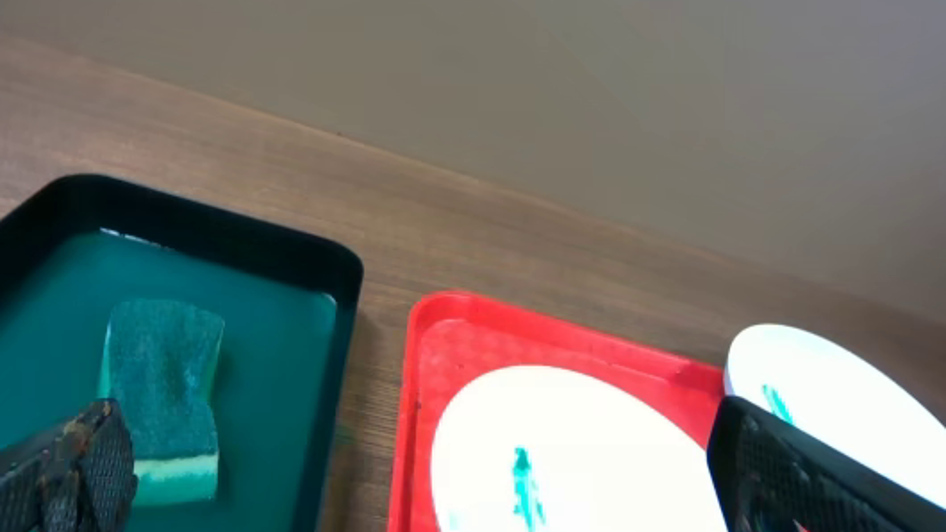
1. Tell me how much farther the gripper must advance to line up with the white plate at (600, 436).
7.4 in.
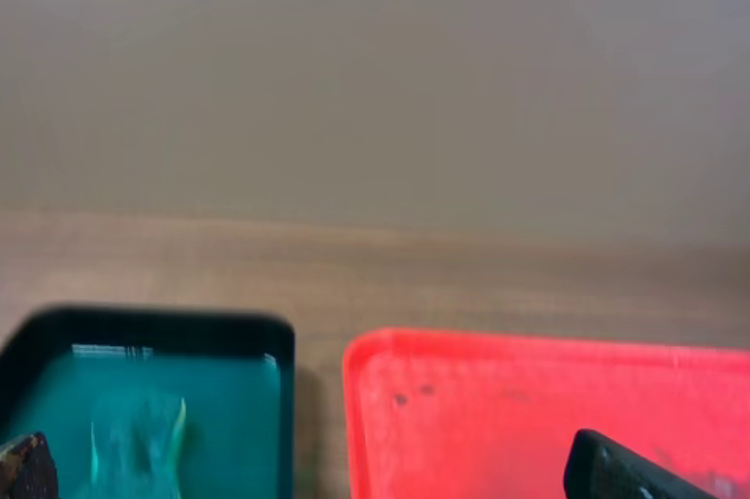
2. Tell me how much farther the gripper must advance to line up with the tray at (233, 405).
7.9 in.
